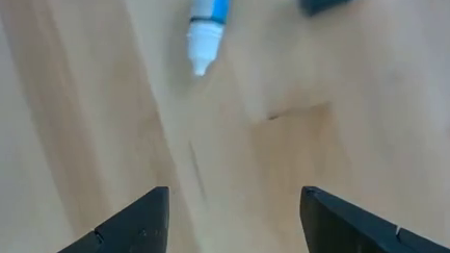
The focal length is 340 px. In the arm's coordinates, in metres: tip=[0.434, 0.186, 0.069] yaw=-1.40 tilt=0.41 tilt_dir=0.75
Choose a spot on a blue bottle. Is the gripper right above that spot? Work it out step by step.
Blue bottle: at (209, 4)
Spot straight below the gripper: (263, 181)
Gap right in the picture ≈ -0.024 m
Gap up in the picture ≈ 0.087 m
Picture right, in the arm's axes = (cos(yaw), sin(yaw)) = (cos(-1.40), sin(-1.40)) = (0.170, -0.985)
Picture up, in the arm's axes = (-sin(yaw), cos(yaw)) = (0.985, 0.170)
Move = gap right · picture right + gap up · picture up = -0.024 · (0.170, -0.985) + 0.087 · (0.985, 0.170) = (0.082, 0.038) m
New position = tip + move = (0.434, 0.186) + (0.082, 0.038) = (0.516, 0.224) m
Length of the move = √(0.082² + 0.038²) = 0.090 m
Lined up (within 0.02 m)? 0.090 ≥ 0.02, so no
